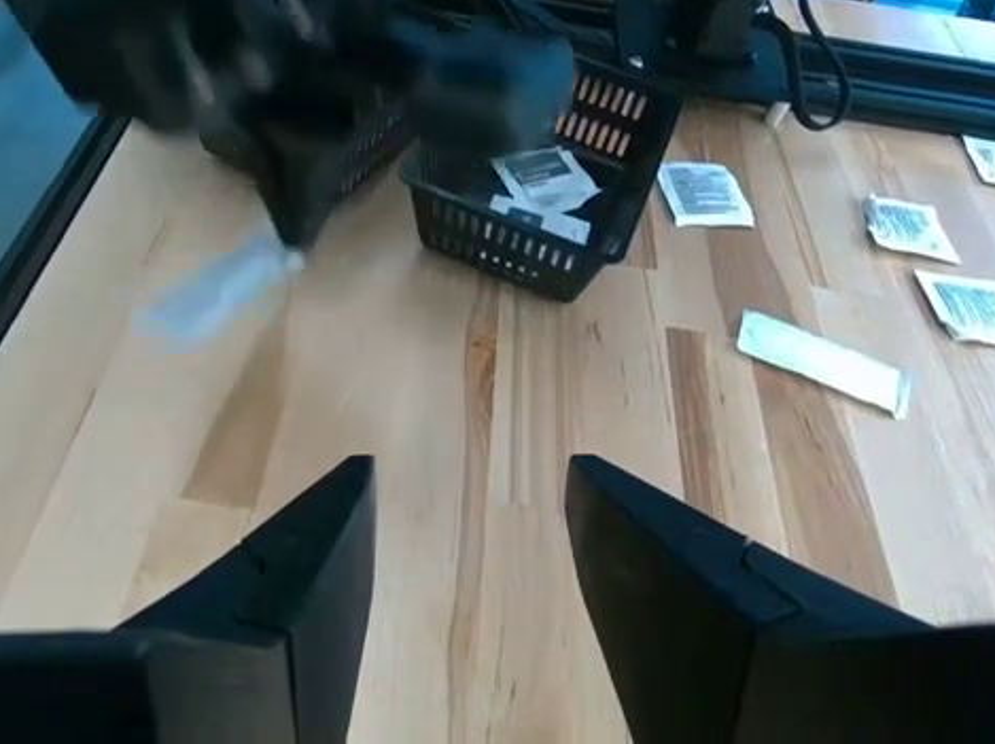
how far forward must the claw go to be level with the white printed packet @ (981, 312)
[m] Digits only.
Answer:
0.278
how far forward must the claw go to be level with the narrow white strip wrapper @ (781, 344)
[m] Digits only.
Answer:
0.245
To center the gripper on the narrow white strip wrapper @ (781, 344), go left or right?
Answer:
right
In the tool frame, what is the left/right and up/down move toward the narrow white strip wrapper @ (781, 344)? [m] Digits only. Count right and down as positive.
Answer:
+0.181, +0.062
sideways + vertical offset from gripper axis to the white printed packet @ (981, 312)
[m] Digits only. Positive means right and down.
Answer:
+0.310, +0.054
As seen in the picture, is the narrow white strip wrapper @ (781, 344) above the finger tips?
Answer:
yes
